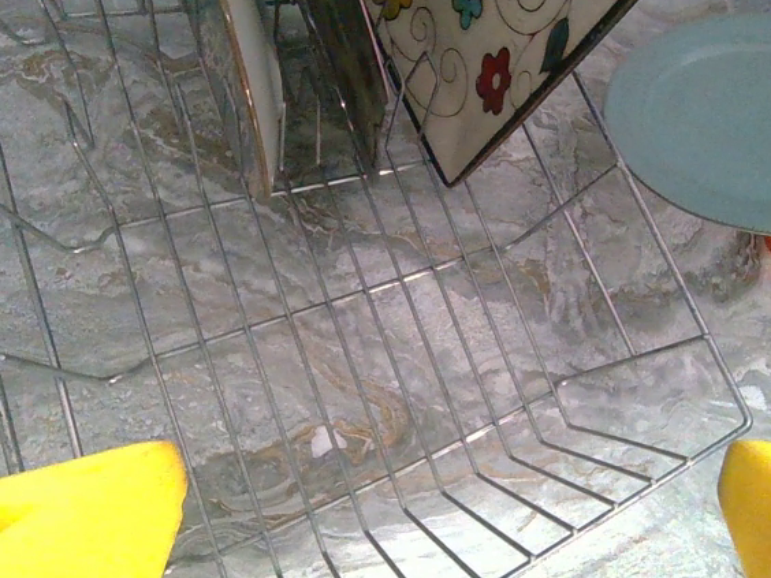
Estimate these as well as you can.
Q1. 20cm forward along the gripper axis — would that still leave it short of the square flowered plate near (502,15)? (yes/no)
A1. Yes

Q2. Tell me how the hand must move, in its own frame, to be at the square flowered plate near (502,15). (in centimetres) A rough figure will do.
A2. Right 3cm, up 7cm and forward 27cm

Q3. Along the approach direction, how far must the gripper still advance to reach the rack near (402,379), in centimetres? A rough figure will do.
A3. 23cm

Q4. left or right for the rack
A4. Left

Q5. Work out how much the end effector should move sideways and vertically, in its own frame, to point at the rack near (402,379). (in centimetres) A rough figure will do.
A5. Left 3cm and down 15cm

